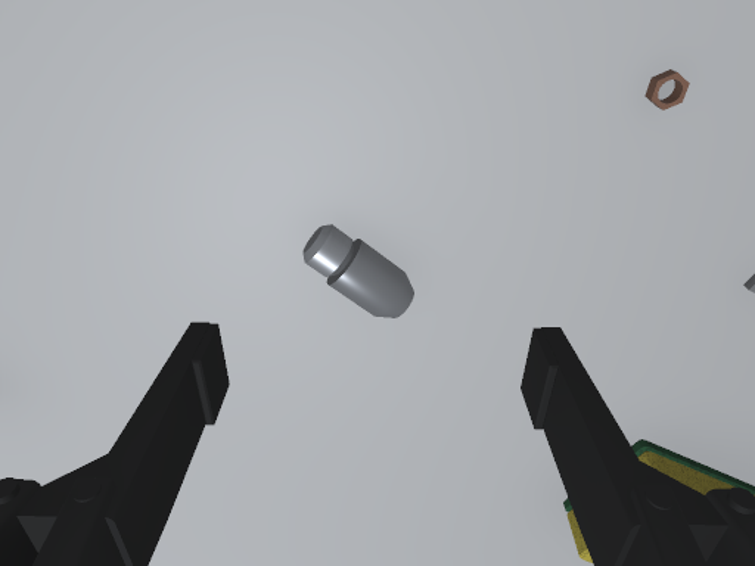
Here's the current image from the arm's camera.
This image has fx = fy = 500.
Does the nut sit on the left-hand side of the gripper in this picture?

No.

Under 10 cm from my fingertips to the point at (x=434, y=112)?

Yes.

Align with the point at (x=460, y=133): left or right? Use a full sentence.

For alignment with the point at (x=460, y=133), the direction of travel is right.

